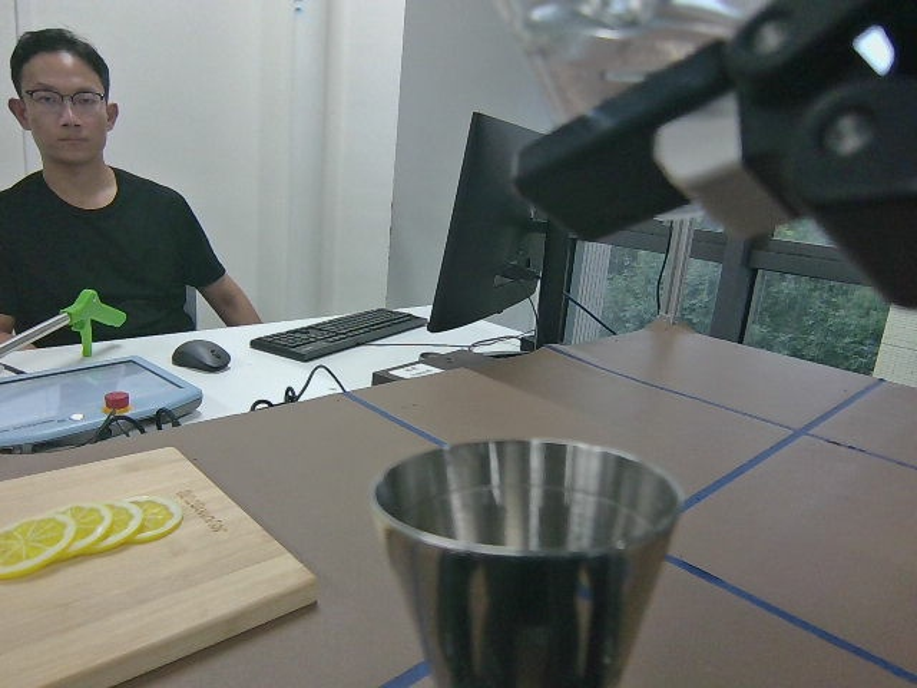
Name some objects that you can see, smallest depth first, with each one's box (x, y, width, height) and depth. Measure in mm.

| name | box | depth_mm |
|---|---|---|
| stainless steel cup | [374, 440, 307, 248] | 189 |
| wooden cutting board | [0, 449, 317, 239] | 374 |
| lemon slice | [0, 513, 77, 66] | 411 |
| lemon slice | [60, 502, 53, 57] | 440 |
| lemon slice | [82, 500, 61, 55] | 453 |
| lemon slice | [126, 496, 57, 47] | 467 |
| tablet device | [0, 357, 202, 96] | 858 |
| black computer monitor | [427, 112, 143, 232] | 1111 |
| green plastic part | [60, 290, 66, 67] | 1120 |
| black computer mouse | [172, 340, 59, 33] | 1155 |
| black keyboard | [251, 308, 176, 53] | 1324 |

